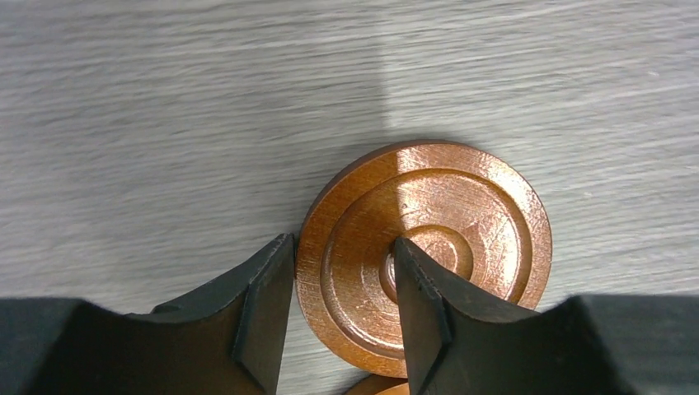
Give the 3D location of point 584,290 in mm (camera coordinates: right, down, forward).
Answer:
(114, 44, 171)

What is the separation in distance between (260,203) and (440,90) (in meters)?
0.084

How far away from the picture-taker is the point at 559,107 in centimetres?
14.3

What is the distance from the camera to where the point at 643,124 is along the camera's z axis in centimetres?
14.8

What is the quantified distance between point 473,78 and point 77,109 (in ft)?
0.487

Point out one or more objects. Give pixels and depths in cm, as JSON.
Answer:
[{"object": "reddish-brown coaster", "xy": [462, 214], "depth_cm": 14.3}]

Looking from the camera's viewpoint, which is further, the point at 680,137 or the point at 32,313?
the point at 680,137

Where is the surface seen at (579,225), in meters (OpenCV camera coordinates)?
(0.104, 0.012, 0.160)

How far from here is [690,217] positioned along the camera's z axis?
16.3 centimetres

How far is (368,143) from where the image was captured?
0.141m

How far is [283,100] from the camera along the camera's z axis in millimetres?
134

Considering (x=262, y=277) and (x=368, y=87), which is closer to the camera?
(x=262, y=277)

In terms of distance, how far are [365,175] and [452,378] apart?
3.25 inches

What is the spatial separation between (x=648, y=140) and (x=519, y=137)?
2.28 inches

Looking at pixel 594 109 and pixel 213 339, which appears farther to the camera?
pixel 594 109

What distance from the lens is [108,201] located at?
140 millimetres

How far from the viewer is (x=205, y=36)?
0.125 metres

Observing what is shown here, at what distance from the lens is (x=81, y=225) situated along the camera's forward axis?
14.2 cm
